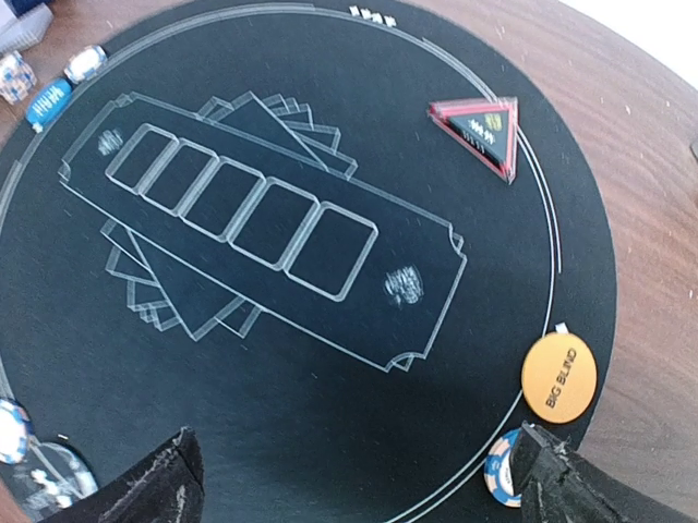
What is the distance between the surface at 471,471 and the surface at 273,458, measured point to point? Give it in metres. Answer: Looks like 0.097 metres.
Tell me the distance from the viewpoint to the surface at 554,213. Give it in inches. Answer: Looks like 8.2 inches.
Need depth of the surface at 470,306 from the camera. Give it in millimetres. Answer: Maybe 185 millimetres.
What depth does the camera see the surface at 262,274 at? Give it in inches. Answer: It's roughly 7.4 inches from the lens.
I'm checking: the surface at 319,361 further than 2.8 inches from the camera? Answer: Yep.
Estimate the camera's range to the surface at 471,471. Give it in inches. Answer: The depth is 6.1 inches.
